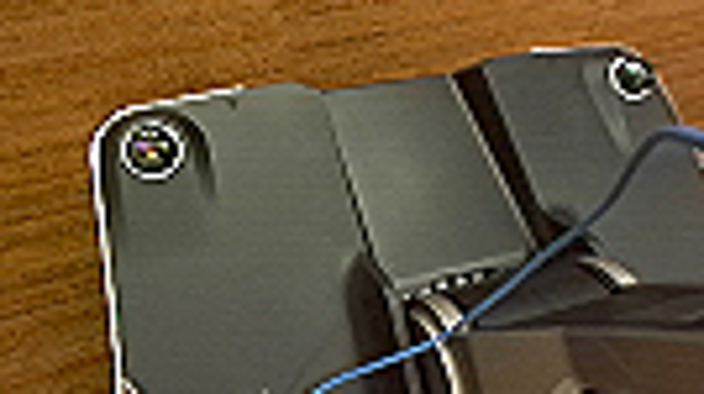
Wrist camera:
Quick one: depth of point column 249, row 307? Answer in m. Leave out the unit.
0.411
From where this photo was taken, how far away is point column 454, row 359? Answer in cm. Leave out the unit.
33.4
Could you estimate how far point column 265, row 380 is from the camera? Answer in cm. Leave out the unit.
39.3
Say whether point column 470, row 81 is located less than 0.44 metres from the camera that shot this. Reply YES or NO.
NO
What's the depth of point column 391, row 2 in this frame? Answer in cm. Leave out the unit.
84.6
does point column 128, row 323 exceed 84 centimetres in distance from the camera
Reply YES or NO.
NO
